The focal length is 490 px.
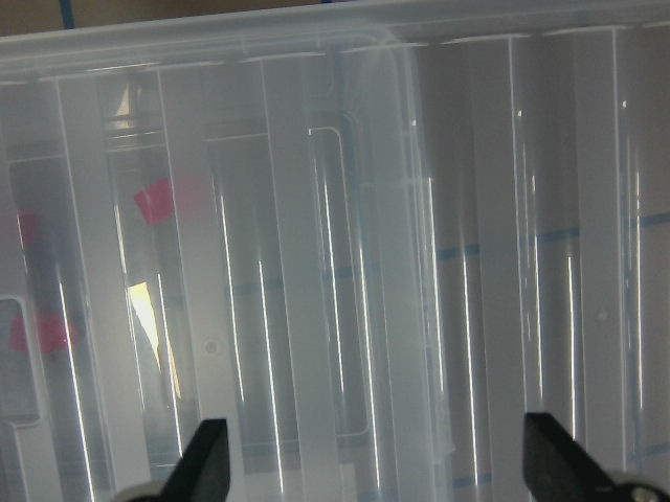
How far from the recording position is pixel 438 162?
0.471 m

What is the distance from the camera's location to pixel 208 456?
0.124 metres

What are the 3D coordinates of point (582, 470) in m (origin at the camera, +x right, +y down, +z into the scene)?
(0.057, 0.051, 0.112)

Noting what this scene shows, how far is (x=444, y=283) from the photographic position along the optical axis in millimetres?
482

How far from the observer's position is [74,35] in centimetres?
28.6

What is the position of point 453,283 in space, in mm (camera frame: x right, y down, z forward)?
(115, 33, 482)

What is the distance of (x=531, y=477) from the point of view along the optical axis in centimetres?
14.0

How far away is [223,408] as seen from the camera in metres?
0.336

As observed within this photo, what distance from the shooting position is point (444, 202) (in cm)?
47.4

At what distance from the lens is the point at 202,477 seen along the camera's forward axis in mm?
118

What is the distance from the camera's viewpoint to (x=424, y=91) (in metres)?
0.464

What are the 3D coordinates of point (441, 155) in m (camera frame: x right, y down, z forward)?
(0.100, -0.093, 0.470)
